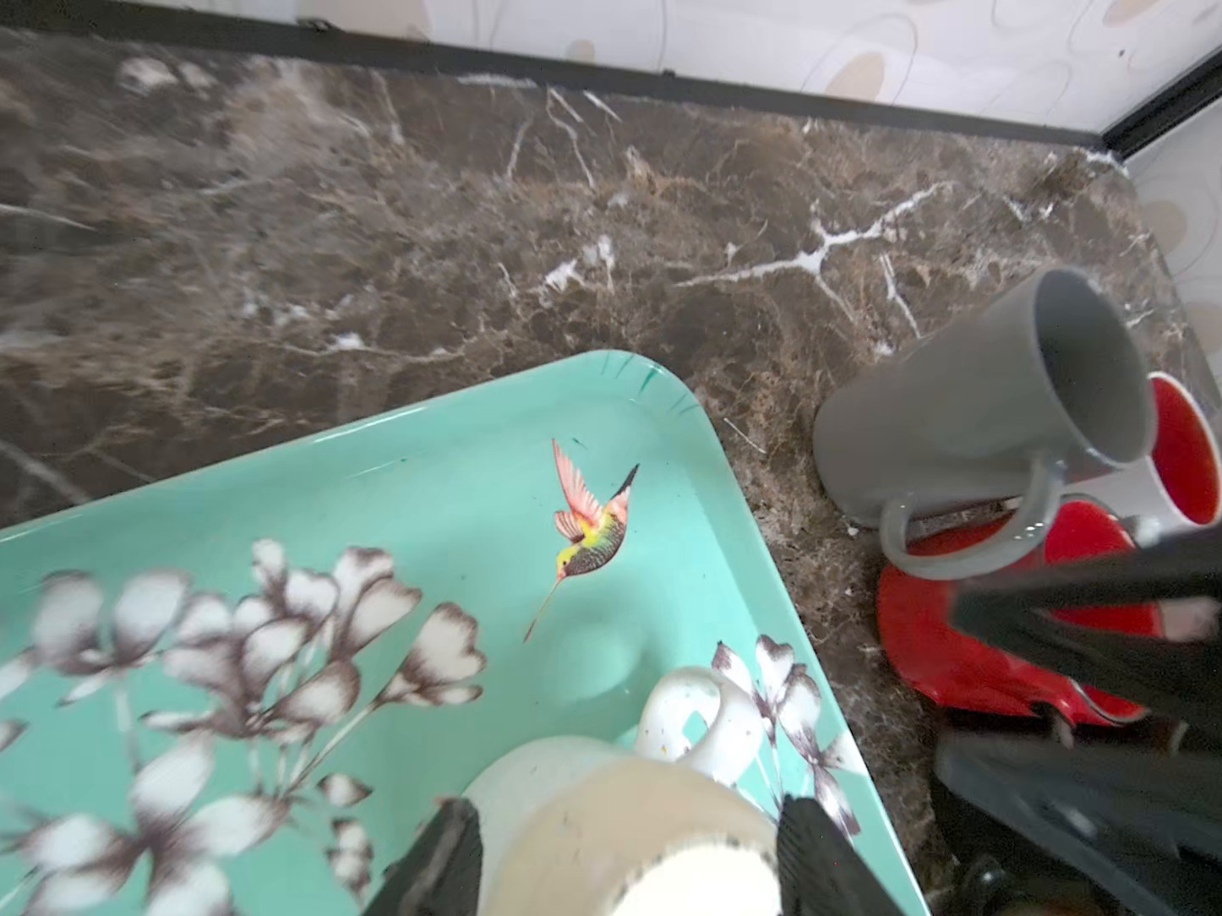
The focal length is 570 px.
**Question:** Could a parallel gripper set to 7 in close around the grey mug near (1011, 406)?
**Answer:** Yes.

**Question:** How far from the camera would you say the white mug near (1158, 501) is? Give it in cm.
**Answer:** Roughly 29.1 cm.

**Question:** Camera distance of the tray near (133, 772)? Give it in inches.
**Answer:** Roughly 6.2 in.

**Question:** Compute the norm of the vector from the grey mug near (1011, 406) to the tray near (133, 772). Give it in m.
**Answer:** Roughly 0.301 m.

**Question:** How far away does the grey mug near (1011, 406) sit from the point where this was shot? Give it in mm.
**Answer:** Roughly 208 mm.

